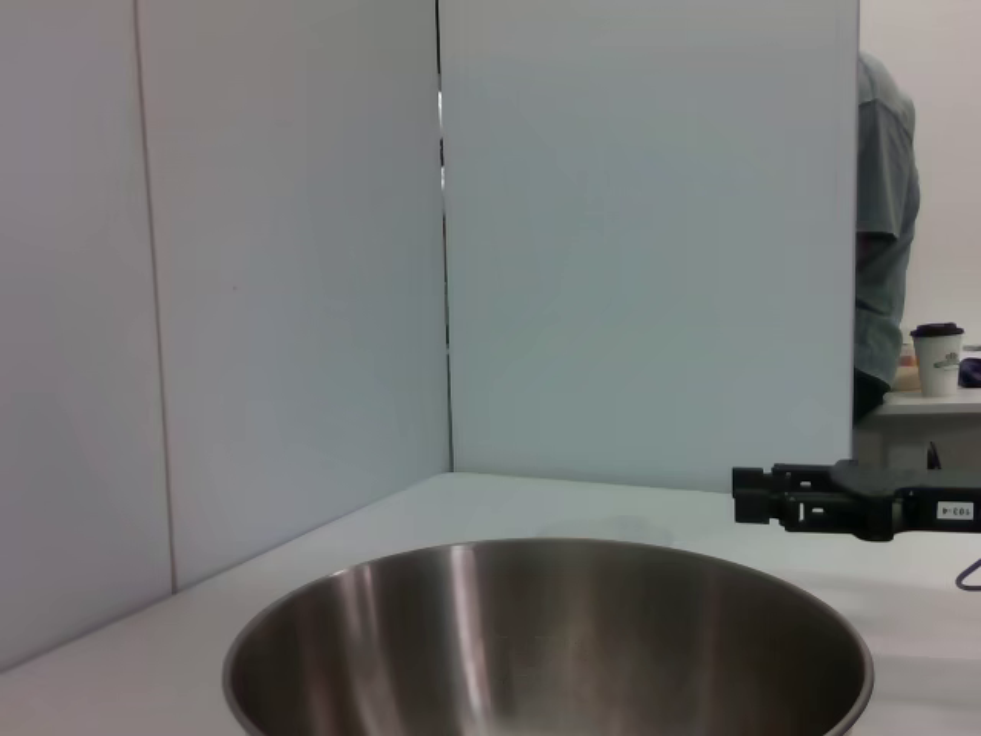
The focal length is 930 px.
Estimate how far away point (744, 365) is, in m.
0.846
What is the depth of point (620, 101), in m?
0.868
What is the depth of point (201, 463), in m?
0.665
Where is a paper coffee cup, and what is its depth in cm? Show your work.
Pixel: (935, 358)
Edge pixels: (937, 324), (937, 396)
Span in the image = 396 - 324 = 72 px
True span ≈ 12.0 cm
Depth = focal length × true span / span in the image = 930 × 12.0 / 72 = 155.0 cm
